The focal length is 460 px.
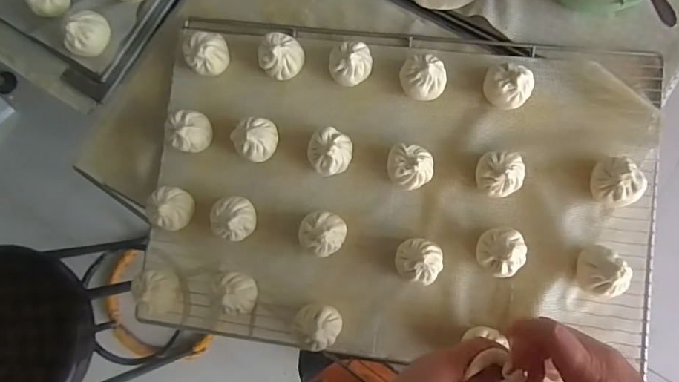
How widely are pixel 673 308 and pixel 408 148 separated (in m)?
1.40

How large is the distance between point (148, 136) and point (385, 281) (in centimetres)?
35.7

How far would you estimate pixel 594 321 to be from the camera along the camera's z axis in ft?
1.67

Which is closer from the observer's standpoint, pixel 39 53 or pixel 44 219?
pixel 39 53

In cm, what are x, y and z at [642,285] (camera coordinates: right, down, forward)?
(34.3, 10.7, 51.0)

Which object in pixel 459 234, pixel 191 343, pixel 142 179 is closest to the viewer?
pixel 459 234

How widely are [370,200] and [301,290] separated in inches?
5.33

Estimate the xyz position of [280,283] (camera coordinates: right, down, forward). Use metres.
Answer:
(-0.071, 0.113, 0.560)

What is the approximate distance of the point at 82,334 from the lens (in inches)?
32.25

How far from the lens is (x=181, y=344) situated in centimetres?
129.5

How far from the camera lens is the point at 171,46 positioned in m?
0.60

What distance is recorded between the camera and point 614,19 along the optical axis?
55.5 cm

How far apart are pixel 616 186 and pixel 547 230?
84mm

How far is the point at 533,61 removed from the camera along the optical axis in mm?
546

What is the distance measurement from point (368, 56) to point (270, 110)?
0.14m

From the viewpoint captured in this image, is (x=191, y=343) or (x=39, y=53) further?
(x=191, y=343)

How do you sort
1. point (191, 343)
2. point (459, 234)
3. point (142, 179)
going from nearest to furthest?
1. point (459, 234)
2. point (142, 179)
3. point (191, 343)

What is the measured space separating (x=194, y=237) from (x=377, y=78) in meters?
0.30

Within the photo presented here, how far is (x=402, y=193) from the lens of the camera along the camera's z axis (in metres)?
0.55

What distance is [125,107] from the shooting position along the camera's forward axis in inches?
24.12

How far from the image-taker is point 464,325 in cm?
53.0

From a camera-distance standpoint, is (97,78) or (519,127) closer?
(519,127)

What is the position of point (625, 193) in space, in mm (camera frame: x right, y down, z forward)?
(307, 2, 482)
